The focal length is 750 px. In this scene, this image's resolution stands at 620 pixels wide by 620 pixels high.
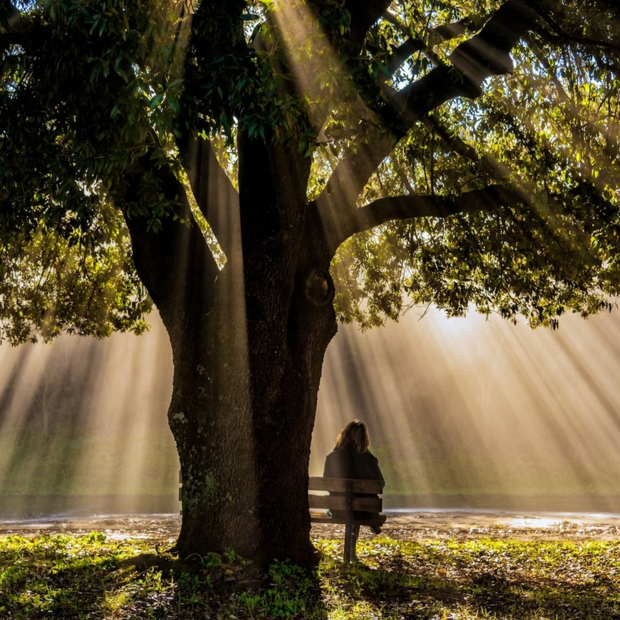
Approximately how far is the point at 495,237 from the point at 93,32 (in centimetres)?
865

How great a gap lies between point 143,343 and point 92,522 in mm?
32763

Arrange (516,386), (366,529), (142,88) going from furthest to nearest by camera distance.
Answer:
(516,386) > (366,529) > (142,88)

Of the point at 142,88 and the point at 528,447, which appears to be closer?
the point at 142,88

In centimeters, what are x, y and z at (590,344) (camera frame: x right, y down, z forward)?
(1739, 213, 4622)

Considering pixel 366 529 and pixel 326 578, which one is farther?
pixel 366 529

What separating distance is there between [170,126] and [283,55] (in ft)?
3.81

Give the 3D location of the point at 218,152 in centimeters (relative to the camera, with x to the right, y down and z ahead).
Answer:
(-163, -283, 1338)

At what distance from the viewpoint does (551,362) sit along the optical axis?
45.8 meters

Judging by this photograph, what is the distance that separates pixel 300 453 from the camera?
28.7 feet

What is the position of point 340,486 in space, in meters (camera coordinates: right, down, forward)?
(0.39, 2.25, 9.51)

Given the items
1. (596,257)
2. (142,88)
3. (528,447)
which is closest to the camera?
(142,88)

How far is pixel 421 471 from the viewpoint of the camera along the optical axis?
32.2 meters

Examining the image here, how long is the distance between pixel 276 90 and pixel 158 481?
25.0 m

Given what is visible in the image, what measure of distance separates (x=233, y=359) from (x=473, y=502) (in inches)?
674

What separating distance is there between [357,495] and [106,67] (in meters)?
6.12

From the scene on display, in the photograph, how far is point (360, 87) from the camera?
6371mm

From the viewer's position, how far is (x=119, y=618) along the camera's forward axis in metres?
6.30

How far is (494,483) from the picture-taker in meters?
30.5

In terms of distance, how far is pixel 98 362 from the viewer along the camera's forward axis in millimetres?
44469

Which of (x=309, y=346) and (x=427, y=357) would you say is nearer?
(x=309, y=346)

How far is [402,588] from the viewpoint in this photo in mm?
7930

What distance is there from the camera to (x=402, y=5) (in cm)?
1102
